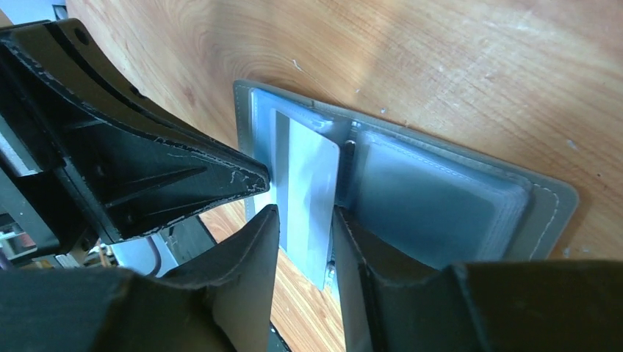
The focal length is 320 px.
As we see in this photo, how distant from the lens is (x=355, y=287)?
0.265 feet

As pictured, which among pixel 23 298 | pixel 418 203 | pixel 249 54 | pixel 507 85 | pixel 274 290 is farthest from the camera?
pixel 274 290

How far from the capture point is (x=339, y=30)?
13.0 centimetres

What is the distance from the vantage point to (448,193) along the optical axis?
0.109m

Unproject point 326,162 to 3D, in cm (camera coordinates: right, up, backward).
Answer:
(0.8, 0.5, -13.8)

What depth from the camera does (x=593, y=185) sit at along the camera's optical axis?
85 millimetres

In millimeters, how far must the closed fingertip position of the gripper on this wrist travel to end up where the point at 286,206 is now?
27

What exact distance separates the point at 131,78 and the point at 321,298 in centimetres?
29.9

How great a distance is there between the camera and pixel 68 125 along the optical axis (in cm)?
13.0

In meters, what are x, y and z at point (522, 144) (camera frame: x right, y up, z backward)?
(0.065, 0.009, -0.095)

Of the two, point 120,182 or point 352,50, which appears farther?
point 120,182

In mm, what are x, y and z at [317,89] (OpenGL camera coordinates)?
(4, 40, -148)

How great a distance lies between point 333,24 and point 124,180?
4.83 inches

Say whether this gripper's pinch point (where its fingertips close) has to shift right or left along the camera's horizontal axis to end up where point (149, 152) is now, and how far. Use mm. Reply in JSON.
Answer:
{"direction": "left", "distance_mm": 70}

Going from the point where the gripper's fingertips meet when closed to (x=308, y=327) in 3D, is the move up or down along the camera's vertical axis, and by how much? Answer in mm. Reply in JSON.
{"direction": "down", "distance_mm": 90}

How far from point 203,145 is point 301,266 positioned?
0.087 m

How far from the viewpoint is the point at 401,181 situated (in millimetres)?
122

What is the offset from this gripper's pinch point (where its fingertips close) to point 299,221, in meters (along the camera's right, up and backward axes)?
(0.001, -0.007, -0.021)

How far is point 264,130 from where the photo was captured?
172 millimetres

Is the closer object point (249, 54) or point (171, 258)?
point (249, 54)

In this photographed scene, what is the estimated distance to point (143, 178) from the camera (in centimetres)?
15.6

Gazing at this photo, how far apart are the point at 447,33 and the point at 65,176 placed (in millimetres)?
159

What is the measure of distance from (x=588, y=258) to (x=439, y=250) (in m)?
0.042

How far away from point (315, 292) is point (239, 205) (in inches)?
3.40

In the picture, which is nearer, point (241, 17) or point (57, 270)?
point (57, 270)

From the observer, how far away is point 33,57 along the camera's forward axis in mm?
112

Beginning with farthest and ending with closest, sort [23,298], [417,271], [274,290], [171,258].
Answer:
[171,258] > [274,290] > [417,271] > [23,298]
